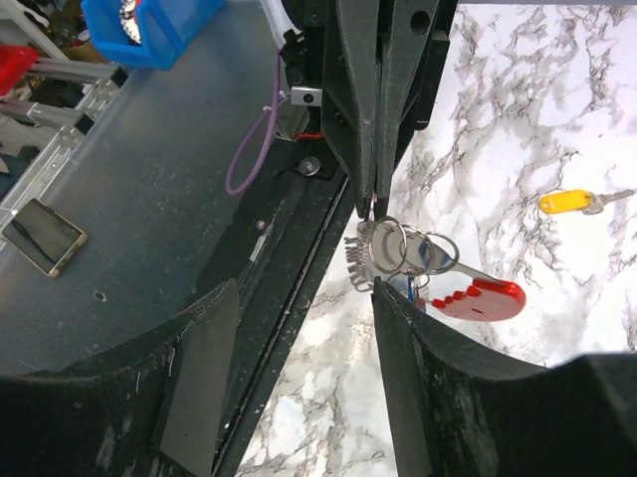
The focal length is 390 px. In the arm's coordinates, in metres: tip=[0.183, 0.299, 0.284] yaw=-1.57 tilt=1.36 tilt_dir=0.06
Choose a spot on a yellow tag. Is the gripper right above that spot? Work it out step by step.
Yellow tag: at (569, 201)
Spot straight below the gripper: (384, 384)
Offset right in the picture ≈ 0.210 m
Offset up in the picture ≈ 0.173 m
Picture right, in the arm's axes = (cos(yaw), sin(yaw)) = (cos(-1.57), sin(-1.57)) = (0.001, -1.000)
Picture up, in the arm's axes = (-sin(yaw), cos(yaw)) = (1.000, 0.001)
Move = offset right · picture right + offset up · picture up = 0.210 · (0.001, -1.000) + 0.173 · (1.000, 0.001) = (0.173, -0.210) m
Goal = tip + move = (0.183, 0.299) + (0.173, -0.210) = (0.356, 0.089) m
Length of the move = √(0.173² + (-0.210)²) = 0.272 m
Lined up (within 0.02 m)? 0.272 ≥ 0.02, so no
